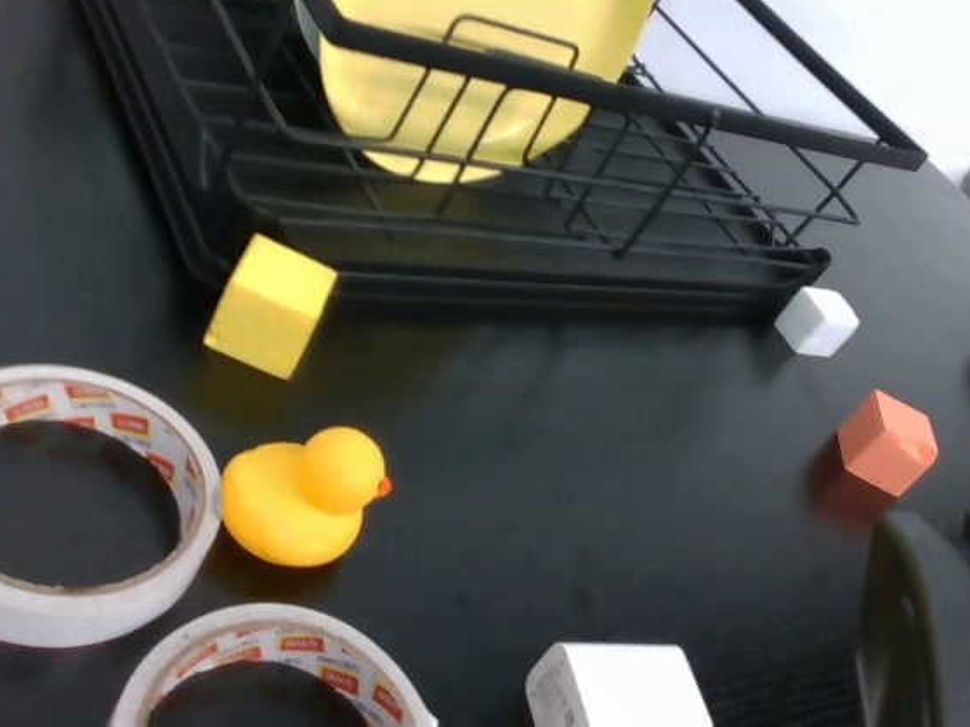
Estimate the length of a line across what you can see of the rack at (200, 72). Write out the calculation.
True size ≈ 46.2 cm
Opposite edges: (118, 93), (899, 130)
Size in the image = √((899 − 118)² + (130 − 93)²) = 782 px
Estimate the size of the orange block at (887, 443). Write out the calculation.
True size ≈ 4.9 cm
Opposite edges: (853, 413), (922, 474)
Size in the image = √((922 − 853)² + (474 − 413)²) = 92 px
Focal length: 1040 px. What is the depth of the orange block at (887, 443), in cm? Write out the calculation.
Depth = focal length × true size / size in the image = 1040 × 4.9 / 92 = 55.4 cm
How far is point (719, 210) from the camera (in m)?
0.724
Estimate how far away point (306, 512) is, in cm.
35.0
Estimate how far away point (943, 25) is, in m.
1.125
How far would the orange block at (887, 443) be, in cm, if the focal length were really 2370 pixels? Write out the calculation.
Depth = focal length × true size / size in the image = 2370 × 4.9 / 92 = 126.2 cm
